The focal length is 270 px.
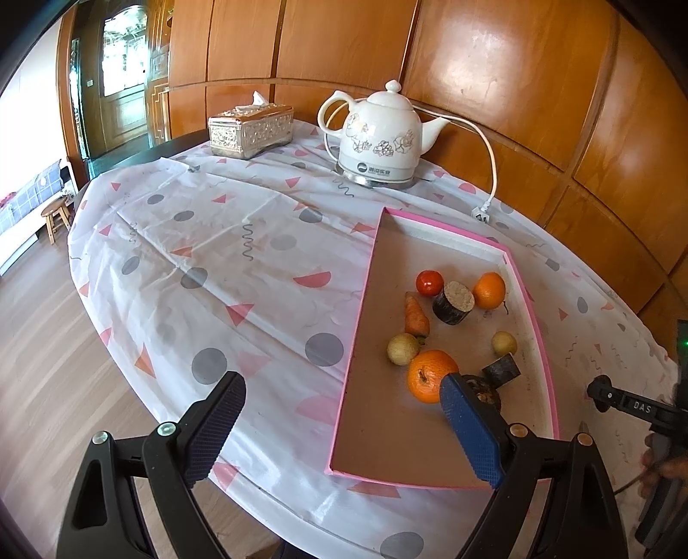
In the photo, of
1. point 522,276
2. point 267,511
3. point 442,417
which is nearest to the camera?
point 267,511

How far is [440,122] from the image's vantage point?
0.359m

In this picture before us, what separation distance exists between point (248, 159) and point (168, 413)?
48.6 cm

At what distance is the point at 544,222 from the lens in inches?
16.20

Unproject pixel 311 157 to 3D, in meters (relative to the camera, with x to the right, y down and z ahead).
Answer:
(-0.062, -0.288, 0.477)

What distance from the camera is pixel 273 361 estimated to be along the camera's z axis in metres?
0.192

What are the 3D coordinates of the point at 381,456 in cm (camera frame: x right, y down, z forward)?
(2.6, 10.6, 15.5)

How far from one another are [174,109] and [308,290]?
127.8 centimetres

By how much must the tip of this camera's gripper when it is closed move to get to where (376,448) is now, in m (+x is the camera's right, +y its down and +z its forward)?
(0.024, 0.066, 0.028)

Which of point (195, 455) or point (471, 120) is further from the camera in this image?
point (471, 120)

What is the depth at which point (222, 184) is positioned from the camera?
14.62 inches

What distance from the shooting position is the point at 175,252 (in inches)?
10.05

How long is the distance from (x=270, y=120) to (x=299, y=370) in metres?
0.508

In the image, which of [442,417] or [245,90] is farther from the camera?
[245,90]

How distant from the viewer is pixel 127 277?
22.3cm

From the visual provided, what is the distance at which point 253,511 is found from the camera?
0.442ft

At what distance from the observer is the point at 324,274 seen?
26.5cm

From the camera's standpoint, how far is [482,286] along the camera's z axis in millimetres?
244

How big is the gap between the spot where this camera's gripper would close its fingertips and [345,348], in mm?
80

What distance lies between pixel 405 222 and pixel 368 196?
89mm

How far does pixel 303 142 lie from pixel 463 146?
0.354m

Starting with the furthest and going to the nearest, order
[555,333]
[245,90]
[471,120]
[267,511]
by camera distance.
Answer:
[245,90] > [471,120] > [555,333] > [267,511]

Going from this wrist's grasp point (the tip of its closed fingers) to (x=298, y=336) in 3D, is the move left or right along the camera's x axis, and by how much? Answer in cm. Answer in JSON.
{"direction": "left", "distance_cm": 3.5}

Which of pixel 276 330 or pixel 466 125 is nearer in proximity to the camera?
pixel 276 330

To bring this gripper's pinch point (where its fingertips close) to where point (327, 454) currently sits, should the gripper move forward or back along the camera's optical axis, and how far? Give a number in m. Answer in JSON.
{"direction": "forward", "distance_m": 0.024}

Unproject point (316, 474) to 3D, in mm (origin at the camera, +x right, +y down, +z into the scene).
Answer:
(-17, 114, 146)

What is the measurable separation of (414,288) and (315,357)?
12.7 cm
